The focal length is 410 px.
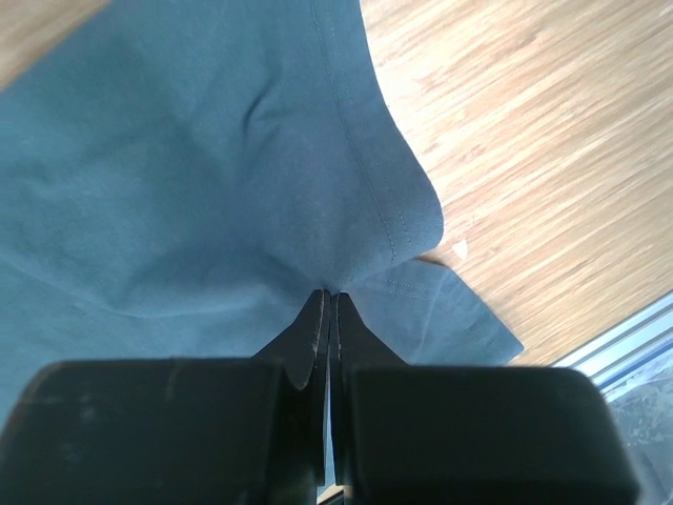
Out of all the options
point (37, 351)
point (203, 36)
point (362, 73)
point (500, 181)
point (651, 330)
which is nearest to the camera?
point (203, 36)

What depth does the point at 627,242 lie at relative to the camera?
29.4 cm

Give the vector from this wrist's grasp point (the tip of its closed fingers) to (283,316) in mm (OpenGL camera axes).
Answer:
(-27, -17, -73)

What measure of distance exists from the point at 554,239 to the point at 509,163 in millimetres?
72

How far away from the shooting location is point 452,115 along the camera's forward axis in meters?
0.22

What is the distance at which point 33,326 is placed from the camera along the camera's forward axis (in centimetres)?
20.0

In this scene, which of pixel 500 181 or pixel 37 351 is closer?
pixel 37 351

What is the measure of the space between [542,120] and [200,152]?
185 mm

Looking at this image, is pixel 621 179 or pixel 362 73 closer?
pixel 362 73

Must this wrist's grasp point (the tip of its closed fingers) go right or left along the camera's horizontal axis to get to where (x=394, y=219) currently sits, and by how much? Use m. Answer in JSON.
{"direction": "right", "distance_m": 0.032}

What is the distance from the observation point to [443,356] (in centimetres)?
28.8

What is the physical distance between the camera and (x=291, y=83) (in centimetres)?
18.0

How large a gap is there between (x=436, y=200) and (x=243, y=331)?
0.13m

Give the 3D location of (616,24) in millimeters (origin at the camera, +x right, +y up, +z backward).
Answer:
(148, 121, -216)

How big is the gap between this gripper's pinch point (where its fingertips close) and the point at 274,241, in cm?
6.9

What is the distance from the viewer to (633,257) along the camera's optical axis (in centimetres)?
30.3

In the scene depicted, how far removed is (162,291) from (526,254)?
0.736ft

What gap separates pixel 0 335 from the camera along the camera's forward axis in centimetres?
19.7

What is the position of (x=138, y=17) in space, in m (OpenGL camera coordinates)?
(-0.077, 0.090, -0.157)

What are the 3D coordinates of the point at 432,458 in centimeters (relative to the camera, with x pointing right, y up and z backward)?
(0.7, -1.5, -3.0)

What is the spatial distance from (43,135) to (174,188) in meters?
0.05

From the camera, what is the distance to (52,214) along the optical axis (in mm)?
176

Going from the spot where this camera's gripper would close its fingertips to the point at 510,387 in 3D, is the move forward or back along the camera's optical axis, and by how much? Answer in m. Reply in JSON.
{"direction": "back", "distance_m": 0.116}

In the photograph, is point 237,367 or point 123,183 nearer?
point 237,367

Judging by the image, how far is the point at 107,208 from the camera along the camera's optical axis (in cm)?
18.3

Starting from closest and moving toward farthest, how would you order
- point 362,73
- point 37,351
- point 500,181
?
point 362,73 → point 37,351 → point 500,181

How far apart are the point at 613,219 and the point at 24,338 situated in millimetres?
359
